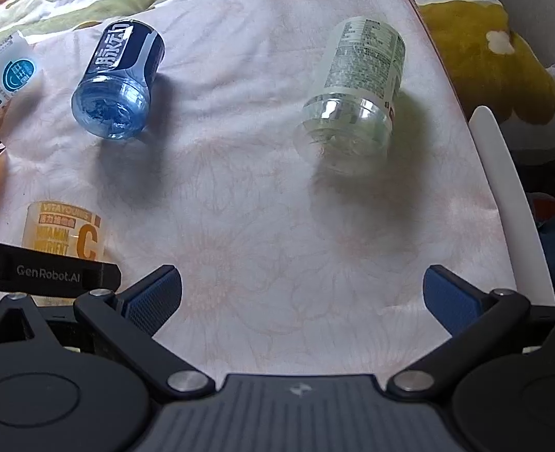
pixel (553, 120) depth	45.4 centimetres
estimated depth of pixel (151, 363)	6.6 centimetres
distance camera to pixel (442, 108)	26.8 centimetres
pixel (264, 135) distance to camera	28.4 centimetres
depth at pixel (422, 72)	28.3 centimetres
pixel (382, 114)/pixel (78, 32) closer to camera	pixel (382, 114)
